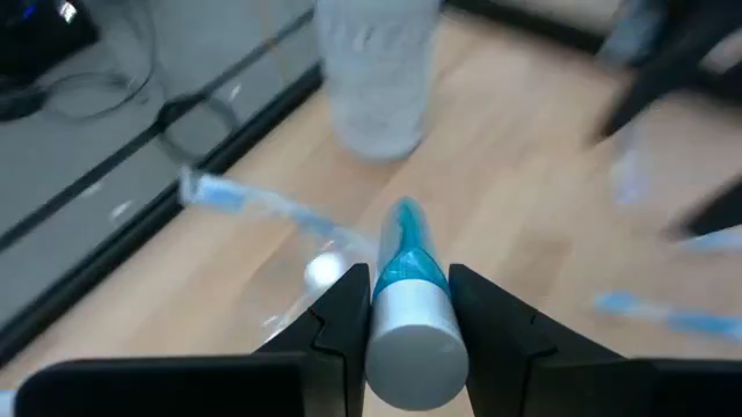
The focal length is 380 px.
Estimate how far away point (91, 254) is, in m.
0.336
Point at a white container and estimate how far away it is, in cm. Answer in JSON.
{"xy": [375, 33], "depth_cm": 28.3}
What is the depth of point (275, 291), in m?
0.337
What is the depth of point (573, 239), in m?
0.360
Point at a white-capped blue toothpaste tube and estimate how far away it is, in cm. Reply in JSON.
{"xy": [415, 351], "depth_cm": 7.6}
